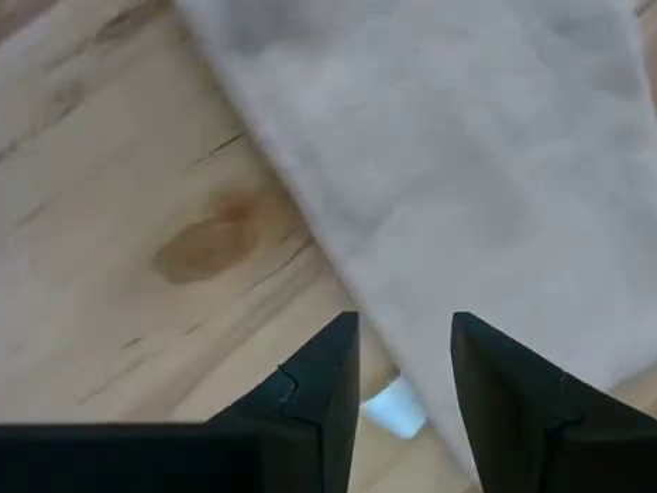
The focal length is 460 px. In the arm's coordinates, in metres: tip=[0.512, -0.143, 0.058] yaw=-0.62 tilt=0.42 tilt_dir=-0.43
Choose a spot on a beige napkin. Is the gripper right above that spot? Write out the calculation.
Beige napkin: pixel (449, 117)
Where the gripper would land: (345, 281)
Error right in the picture: about 0.034 m
Error up in the picture: about 0.052 m
Picture right, in the arm's axes = (cos(yaw), sin(yaw)) = (cos(-0.62), sin(-0.62)) = (0.814, -0.581)
Picture up, in the arm's axes = (-sin(yaw), cos(yaw)) = (0.581, 0.814)
Move = error right * picture right + error up * picture up = 0.034 * (0.814, -0.581) + 0.052 * (0.581, 0.814) = (0.058, 0.023) m
Target = tip + move = (0.512, -0.143) + (0.058, 0.023) = (0.570, -0.120) m
Distance to move = sqrt(0.058^2 + 0.023^2) = 0.062 m
Lined up (within 0.02 m)? 0.062 >= 0.02, so no
